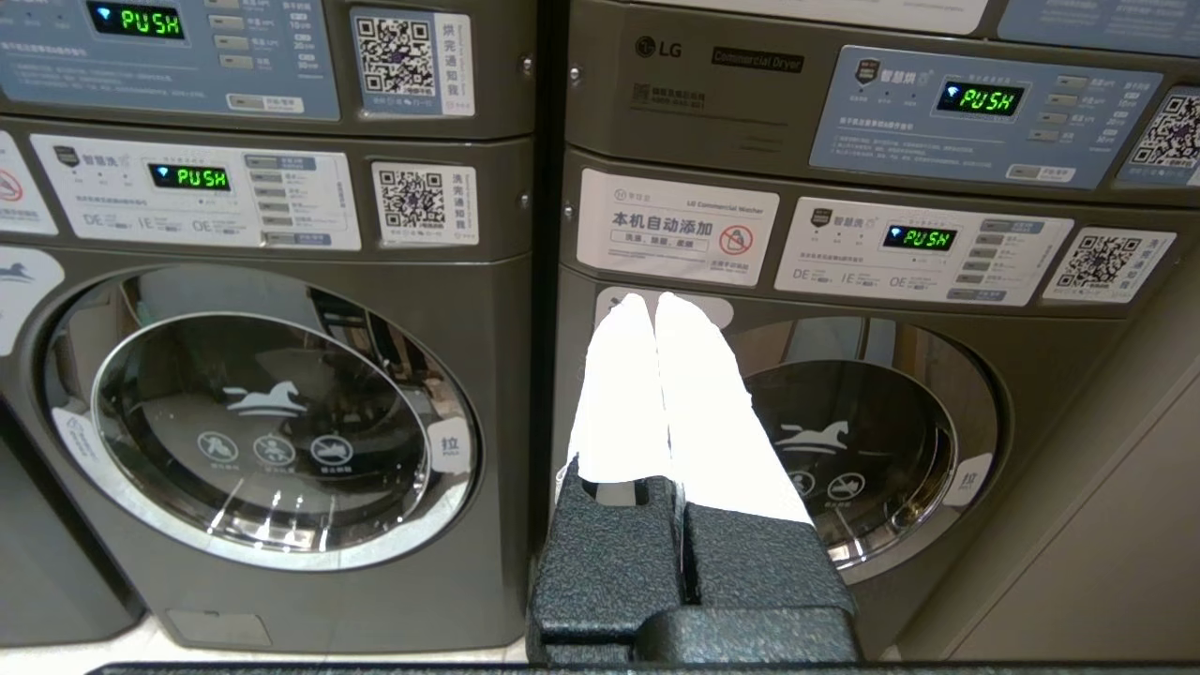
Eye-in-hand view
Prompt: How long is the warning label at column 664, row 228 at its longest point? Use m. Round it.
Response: Around 0.19 meters, longest side.

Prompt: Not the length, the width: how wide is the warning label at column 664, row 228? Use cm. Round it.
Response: Approximately 10 centimeters.

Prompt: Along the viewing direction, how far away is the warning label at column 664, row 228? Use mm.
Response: Looks like 614 millimeters.

